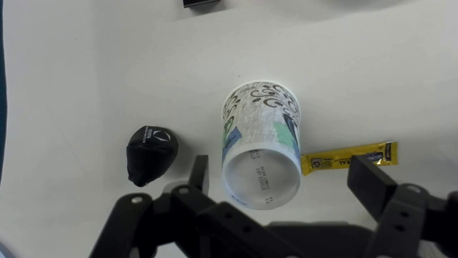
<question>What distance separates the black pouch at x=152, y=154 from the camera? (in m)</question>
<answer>Around 0.273 m.</answer>
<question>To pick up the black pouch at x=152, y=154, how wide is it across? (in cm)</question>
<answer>Around 5.1 cm.</answer>
